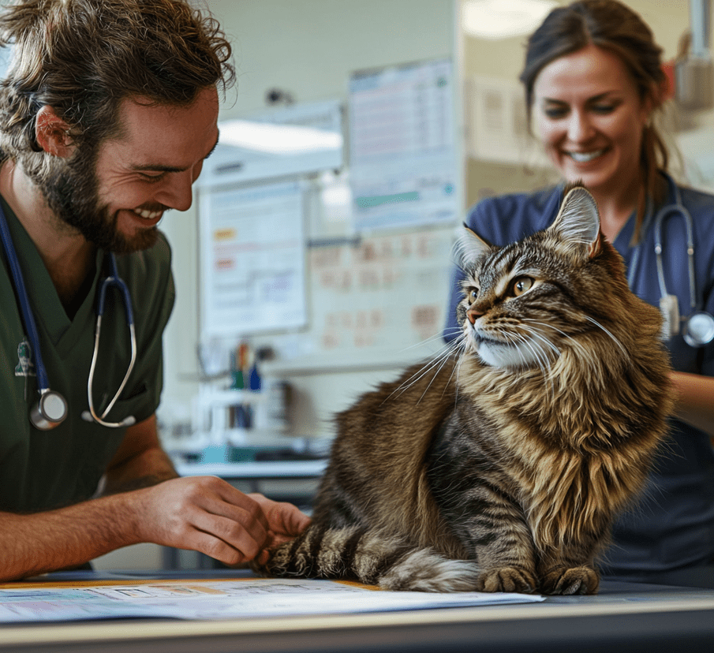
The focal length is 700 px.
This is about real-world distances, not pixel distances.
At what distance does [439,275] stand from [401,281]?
0.68 ft

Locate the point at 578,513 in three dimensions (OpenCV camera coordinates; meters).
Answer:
(0.27, 0.23, 0.86)

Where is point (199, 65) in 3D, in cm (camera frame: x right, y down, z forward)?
(-26, -42, 114)

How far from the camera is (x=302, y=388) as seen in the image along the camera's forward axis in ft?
12.6

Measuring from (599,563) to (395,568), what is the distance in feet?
1.26

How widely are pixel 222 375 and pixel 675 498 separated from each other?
9.66 ft

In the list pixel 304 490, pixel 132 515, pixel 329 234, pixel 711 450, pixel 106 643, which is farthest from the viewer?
pixel 329 234

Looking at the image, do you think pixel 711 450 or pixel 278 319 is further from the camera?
pixel 278 319

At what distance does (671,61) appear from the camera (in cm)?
261

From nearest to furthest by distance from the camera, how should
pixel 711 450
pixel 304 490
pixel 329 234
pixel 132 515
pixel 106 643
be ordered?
pixel 106 643, pixel 132 515, pixel 711 450, pixel 304 490, pixel 329 234

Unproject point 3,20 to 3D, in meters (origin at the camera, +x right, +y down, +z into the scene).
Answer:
(-0.62, -0.54, 1.24)

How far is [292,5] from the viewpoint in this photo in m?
3.94

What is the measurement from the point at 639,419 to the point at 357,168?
3.06 metres

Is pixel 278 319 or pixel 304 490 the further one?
pixel 278 319

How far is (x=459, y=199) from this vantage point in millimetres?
3447

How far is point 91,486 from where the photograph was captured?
1.41 m

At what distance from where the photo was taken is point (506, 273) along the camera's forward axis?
3.12 feet

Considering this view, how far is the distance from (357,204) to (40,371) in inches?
108

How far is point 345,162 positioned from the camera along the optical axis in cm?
380

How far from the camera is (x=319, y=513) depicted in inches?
44.9

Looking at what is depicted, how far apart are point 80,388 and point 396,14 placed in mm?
2991

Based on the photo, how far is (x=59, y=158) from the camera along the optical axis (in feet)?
3.83

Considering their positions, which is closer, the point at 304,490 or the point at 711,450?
the point at 711,450
